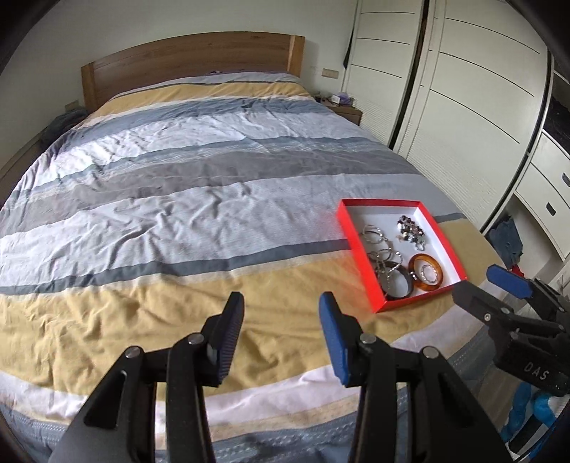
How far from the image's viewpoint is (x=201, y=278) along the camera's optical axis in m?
0.287

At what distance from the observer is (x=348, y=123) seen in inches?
34.07

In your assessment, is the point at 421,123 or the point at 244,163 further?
the point at 421,123

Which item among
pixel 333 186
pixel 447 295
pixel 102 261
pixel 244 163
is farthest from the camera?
pixel 244 163

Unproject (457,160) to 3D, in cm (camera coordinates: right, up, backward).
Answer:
(101.7, 46.3, -90.1)

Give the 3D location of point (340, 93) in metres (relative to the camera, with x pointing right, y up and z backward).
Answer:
(0.525, 1.324, -1.614)

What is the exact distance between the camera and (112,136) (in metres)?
0.642

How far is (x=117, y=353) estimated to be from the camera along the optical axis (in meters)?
0.182

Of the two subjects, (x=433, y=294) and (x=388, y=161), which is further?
(x=388, y=161)

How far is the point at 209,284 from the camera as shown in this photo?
28.3cm

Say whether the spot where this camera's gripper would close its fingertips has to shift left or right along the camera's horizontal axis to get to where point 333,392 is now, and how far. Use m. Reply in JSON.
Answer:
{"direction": "right", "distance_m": 0.056}

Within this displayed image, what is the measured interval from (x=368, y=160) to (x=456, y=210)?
0.317 m

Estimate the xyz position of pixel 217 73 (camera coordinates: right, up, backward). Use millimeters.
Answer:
(-477, 1227, -1219)

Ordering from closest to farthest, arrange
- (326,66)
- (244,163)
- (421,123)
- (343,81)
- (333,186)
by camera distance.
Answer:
(333,186) < (244,163) < (421,123) < (326,66) < (343,81)

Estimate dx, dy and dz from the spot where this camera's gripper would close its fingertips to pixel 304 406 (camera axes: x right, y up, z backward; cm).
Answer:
(2.3, -13.8, -4.8)

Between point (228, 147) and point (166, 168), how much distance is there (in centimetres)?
18.6

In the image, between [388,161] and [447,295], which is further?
[388,161]

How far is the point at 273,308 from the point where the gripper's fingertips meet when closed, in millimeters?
148

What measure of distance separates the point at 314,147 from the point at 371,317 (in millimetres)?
511

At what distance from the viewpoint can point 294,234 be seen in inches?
13.96

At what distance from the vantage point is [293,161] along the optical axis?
1.701 ft

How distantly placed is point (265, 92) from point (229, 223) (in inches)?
47.75

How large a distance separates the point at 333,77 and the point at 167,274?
7.169ft

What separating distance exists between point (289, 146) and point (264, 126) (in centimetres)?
18.7

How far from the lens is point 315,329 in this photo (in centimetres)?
25.3

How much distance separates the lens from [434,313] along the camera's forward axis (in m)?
0.272

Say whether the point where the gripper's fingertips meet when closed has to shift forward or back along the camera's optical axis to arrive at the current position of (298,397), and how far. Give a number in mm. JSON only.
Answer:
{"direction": "forward", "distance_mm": 56}
